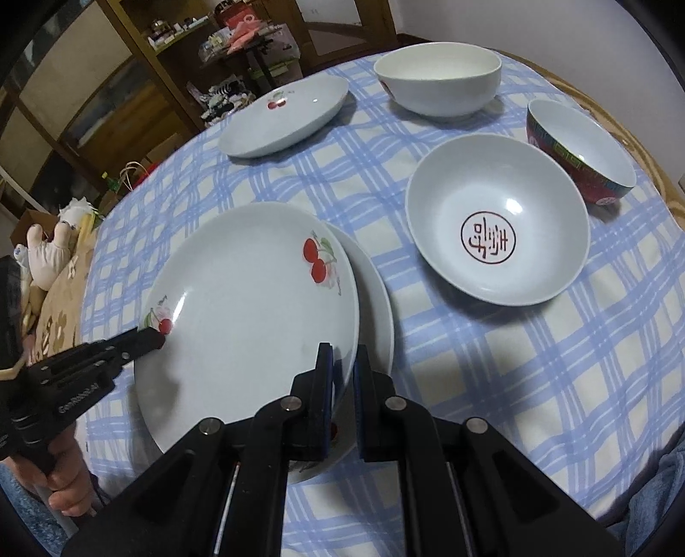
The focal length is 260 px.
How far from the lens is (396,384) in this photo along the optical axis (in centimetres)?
14.9

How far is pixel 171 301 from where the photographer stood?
0.18 metres

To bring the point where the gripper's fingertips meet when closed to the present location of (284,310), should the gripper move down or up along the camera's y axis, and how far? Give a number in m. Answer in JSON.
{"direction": "up", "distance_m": 0.020}

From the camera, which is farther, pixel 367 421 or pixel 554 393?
pixel 554 393

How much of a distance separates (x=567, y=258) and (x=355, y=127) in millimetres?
233

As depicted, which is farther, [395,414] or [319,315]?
[319,315]

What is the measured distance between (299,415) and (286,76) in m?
1.67

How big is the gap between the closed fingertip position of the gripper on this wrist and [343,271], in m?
0.04

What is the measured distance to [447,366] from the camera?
14.3 cm

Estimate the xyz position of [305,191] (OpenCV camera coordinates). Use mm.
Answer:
(-33, -81, 220)

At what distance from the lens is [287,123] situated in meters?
0.30

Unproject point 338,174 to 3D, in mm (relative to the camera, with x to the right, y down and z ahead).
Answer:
(-4, -98, 223)

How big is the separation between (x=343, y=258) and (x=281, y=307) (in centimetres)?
5.7

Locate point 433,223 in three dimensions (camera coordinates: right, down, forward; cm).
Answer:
(6.1, -4.0, 16.6)

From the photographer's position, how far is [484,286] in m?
0.15

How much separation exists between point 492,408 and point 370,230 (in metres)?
0.15

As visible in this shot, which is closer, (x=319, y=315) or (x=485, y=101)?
(x=319, y=315)

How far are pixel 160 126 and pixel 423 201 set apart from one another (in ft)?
4.82

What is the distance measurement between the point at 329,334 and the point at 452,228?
109mm

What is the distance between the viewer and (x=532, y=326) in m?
0.14

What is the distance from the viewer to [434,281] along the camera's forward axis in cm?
16.3

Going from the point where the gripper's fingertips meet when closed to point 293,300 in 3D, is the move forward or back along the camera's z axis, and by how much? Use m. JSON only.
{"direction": "forward", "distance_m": 0.032}

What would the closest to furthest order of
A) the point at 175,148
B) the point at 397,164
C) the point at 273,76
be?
the point at 397,164 < the point at 175,148 < the point at 273,76

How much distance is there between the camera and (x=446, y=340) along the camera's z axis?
14.9 cm

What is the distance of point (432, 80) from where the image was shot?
162 millimetres

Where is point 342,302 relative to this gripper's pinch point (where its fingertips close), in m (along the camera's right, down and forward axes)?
(-0.001, -0.027, 0.003)

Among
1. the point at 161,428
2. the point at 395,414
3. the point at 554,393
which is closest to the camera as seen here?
the point at 395,414
